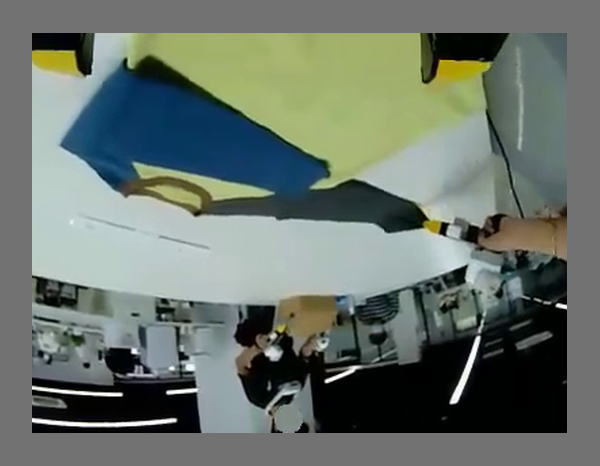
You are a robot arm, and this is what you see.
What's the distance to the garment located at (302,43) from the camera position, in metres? 0.19 meters
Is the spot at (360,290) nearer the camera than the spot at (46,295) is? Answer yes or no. Yes
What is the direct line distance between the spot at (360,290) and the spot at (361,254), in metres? 0.76 meters
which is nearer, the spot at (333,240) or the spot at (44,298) The spot at (333,240)
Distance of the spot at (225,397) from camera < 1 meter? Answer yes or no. No
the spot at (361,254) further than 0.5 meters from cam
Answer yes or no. Yes
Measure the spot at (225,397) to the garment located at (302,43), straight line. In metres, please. 3.48 meters
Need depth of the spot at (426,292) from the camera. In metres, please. 5.39 meters
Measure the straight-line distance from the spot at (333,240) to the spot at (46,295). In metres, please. 4.78 meters
